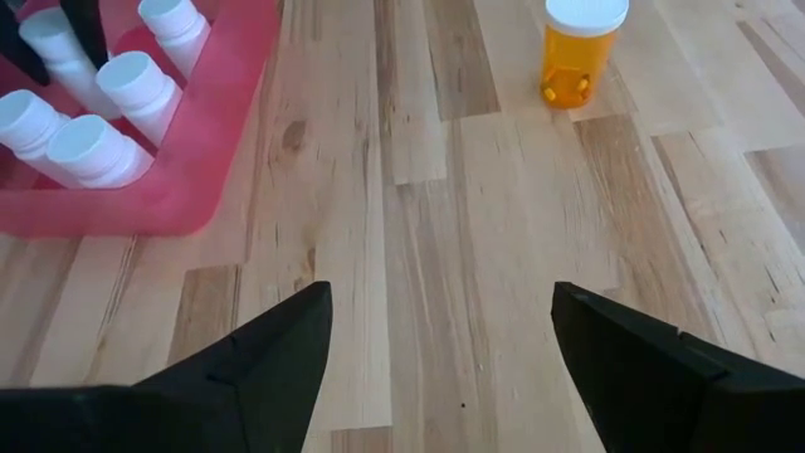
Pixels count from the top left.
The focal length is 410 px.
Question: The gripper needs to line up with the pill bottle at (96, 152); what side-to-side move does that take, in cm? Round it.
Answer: Left by 19 centimetres.

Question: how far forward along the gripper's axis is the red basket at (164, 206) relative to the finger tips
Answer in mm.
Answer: 141 millimetres.

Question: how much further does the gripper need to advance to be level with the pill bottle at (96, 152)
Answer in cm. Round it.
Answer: 14 centimetres.

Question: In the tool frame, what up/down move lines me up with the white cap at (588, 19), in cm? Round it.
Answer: Up by 9 centimetres.

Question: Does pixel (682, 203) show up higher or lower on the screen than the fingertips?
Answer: Higher.

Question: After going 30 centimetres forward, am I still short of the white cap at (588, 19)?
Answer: No.

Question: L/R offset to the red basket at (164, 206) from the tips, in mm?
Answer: Left by 160 millimetres.

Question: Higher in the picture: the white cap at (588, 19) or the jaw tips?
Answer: The white cap at (588, 19).

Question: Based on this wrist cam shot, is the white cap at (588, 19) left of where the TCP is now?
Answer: No.

